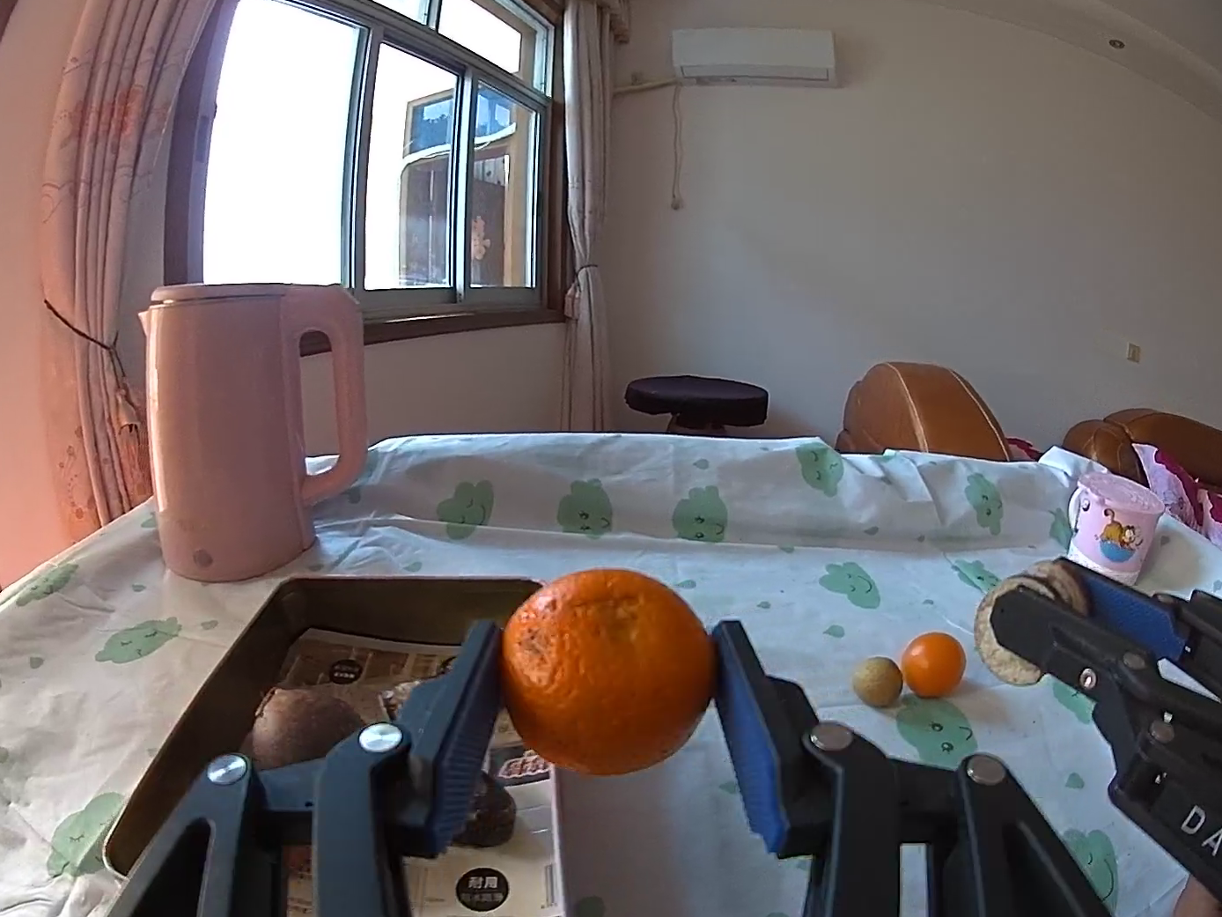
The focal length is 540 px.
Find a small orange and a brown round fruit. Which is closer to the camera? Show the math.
Small orange: pixel (609, 660), depth ≈ 10.0 cm
Brown round fruit: pixel (301, 724), depth ≈ 16.2 cm
Compare the depths: 10.0 < 16.2
Answer: small orange
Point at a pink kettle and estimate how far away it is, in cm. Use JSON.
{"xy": [232, 489], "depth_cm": 32.3}
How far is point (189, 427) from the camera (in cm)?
29.7
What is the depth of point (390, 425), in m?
1.476
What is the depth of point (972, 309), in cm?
201.8
